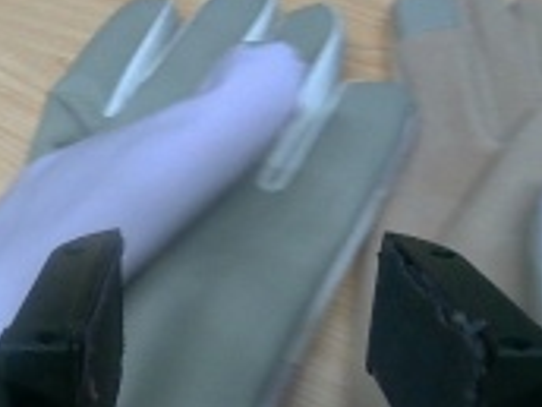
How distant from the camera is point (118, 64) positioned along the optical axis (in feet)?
0.753

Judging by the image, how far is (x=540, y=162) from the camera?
0.205 meters

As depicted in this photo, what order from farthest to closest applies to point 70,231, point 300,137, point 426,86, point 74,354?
1. point 426,86
2. point 300,137
3. point 70,231
4. point 74,354

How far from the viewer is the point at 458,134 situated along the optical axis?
22.4cm

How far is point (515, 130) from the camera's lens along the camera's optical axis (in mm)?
221

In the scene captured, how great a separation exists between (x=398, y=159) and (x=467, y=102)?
0.030m

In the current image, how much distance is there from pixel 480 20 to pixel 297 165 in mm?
93

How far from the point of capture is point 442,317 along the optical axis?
0.268 ft

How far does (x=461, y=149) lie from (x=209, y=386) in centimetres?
11.0

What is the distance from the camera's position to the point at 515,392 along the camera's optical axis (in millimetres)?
73

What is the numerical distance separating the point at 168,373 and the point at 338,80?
0.414 feet

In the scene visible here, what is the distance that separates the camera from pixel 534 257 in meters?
0.181

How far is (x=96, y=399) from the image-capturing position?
0.254 feet

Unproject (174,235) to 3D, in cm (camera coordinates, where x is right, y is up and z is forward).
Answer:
(-2.5, -0.8, 17.7)

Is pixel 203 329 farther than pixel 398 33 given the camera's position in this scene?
No

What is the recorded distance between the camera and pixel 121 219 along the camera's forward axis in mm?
164

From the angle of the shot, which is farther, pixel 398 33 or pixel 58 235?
pixel 398 33

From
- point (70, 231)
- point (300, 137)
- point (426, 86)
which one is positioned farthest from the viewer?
point (426, 86)

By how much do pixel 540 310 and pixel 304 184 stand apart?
7.1cm

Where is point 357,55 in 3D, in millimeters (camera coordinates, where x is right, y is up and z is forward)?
(31, 54, 265)

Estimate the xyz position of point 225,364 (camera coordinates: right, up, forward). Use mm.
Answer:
(-11, -40, 167)

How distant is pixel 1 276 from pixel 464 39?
0.563 ft
